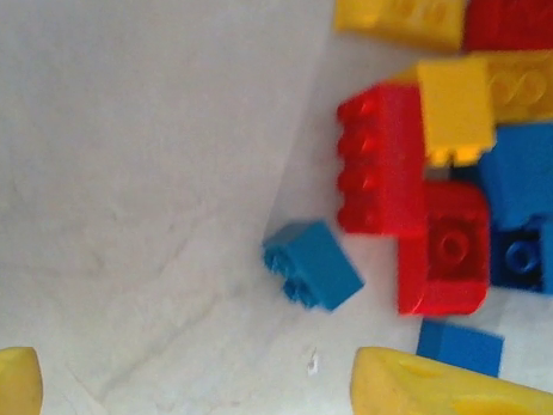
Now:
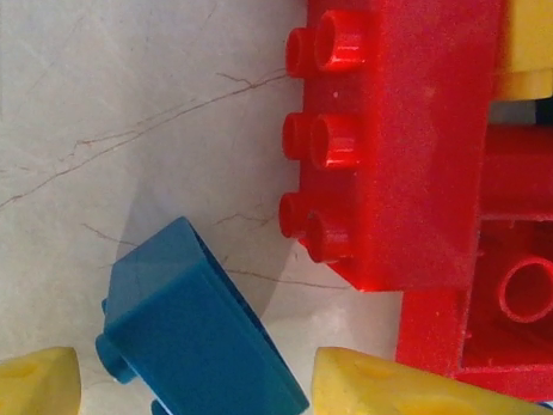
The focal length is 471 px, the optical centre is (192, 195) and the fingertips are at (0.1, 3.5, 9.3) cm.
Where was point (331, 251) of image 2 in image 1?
[367, 223]
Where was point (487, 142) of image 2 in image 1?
[426, 182]
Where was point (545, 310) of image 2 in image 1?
[460, 259]
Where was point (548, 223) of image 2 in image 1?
[455, 216]
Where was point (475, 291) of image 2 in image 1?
[429, 247]
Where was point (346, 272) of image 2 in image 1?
[375, 231]
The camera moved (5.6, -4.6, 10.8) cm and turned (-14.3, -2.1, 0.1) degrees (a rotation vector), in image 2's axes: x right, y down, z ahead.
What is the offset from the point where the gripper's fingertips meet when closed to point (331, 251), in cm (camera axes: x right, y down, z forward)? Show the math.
Same point in image 1: (367, 223)
Lens distortion: small
With the camera's turn undone = (367, 223) rotated by (14.3, 2.1, -0.1) degrees = (390, 104)
Disparity in y = 104 - 251 = -147 px
Pixels from centre = 104 - 195 = -91 px
Depth = (focal length * move down - pixels from centre * move ahead) / disparity = (471 * (-4.6) - (-91) * 10.8) / (-147) = (-2166.6 - (-982.8)) / (-147) = -1183.8 / (-147) = 8.1 cm
Right of the camera = (x - centre x) * depth / focal length = (331 - 192) * 8.1 / 471 = 2.4 cm
Down from the camera = (y - centre y) * depth / focal length = (251 - 195) * 8.1 / 471 = 1.0 cm
Offset = (right, down, depth) - fingertips = (2.4, 1.0, 8.1) - (0.1, 3.5, 9.3) = (2.3, -2.5, -1.2) cm
Between the fingers? no
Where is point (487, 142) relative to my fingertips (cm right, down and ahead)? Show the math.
Same point in image 1: (426, 182)
Lens distortion: small
With the camera's turn undone = (426, 182) rotated by (14.3, 2.1, -0.1) degrees = (458, 59)
Disparity in y = 59 - 142 = -83 px
Pixels from centre = 59 - 195 = -136 px
Depth = (focal length * move down - pixels from centre * move ahead) / disparity = (471 * (-4.6) - (-136) * 10.8) / (-83) = (-2166.6 - (-1468.8)) / (-83) = -697.8 / (-83) = 8.4 cm
Right of the camera = (x - centre x) * depth / focal length = (487 - 192) * 8.4 / 471 = 5.3 cm
Down from the camera = (y - centre y) * depth / focal length = (142 - 195) * 8.4 / 471 = -0.9 cm
Offset = (right, down, depth) - fingertips = (5.3, -0.9, 8.4) - (0.1, 3.5, 9.3) = (5.2, -4.4, -0.9) cm
Between the fingers? no
